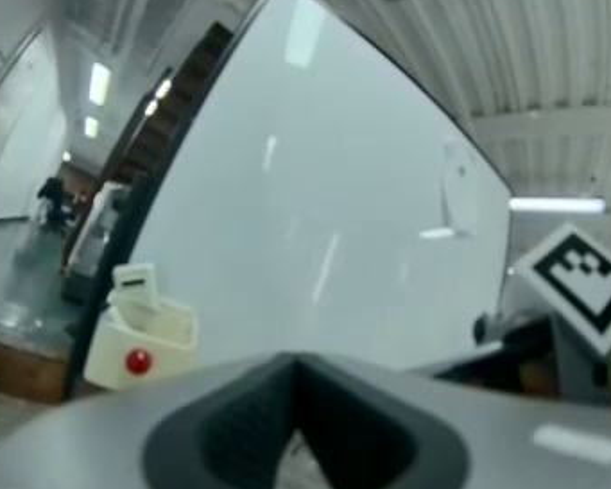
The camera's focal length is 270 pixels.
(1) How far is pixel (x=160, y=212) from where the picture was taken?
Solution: 14.8 inches
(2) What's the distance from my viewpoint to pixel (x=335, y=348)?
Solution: 21.2 inches
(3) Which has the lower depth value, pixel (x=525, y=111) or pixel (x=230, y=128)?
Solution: pixel (x=230, y=128)
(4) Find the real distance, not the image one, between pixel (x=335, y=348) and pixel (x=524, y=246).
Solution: 198.5 inches
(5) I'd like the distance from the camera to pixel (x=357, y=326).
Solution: 22.2 inches
